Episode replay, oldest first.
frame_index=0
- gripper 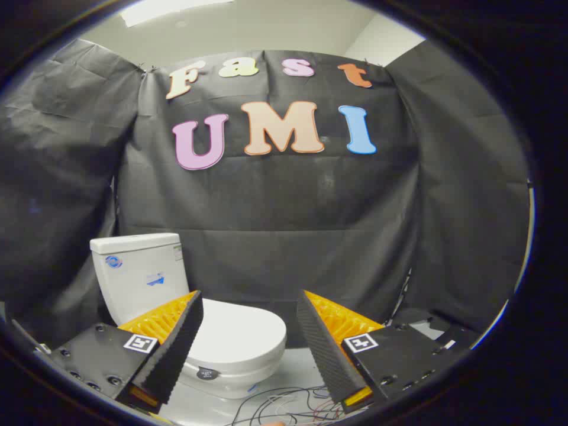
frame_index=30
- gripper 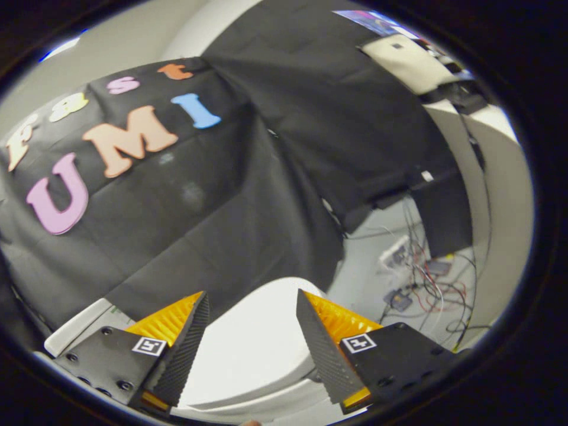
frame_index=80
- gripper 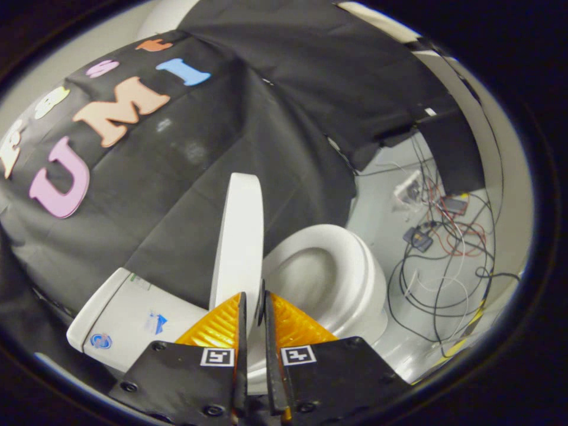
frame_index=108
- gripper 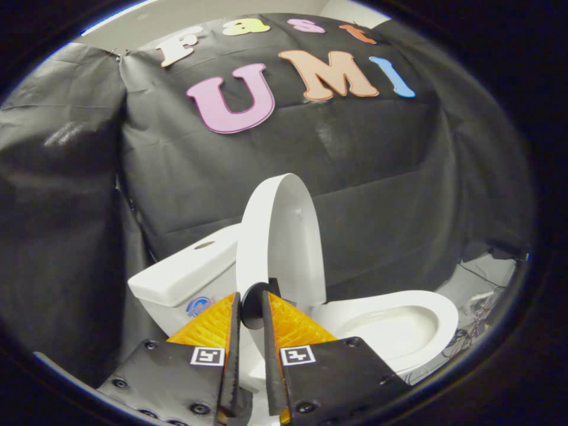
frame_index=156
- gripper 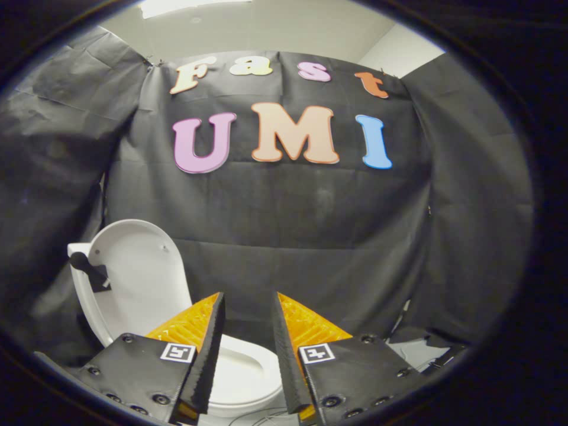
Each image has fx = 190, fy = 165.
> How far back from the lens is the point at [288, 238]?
0.758 m
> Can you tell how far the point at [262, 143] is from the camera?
0.719 m
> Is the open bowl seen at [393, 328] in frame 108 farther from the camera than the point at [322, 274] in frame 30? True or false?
False
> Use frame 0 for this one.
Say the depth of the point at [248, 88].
0.793 m
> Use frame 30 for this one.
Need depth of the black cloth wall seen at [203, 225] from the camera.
0.753 m
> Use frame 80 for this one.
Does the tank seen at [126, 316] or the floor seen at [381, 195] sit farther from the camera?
The floor
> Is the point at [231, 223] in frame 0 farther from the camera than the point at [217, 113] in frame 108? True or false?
True
